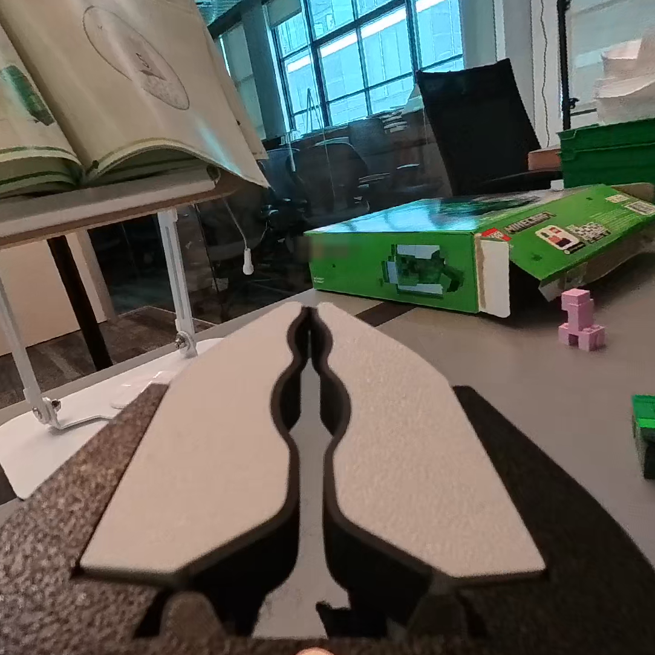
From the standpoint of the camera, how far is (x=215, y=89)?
42.5 centimetres

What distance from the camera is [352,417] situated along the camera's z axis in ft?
0.29

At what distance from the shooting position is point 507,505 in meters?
0.07

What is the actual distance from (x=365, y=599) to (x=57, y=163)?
12.43 inches

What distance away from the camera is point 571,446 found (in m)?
0.25

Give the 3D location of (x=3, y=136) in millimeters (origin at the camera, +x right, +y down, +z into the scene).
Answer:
(-167, -97, 247)

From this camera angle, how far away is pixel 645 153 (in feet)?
1.94

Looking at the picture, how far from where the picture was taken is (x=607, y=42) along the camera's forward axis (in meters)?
3.81

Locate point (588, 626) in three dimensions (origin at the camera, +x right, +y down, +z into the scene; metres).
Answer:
(0.031, 0.036, 0.058)

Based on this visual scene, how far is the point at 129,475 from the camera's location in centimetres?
7.4

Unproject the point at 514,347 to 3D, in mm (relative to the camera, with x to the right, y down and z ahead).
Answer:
(140, 16, 373)

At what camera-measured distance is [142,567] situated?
0.203 ft

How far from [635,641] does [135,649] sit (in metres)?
0.06

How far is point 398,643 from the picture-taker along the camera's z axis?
0.170 feet
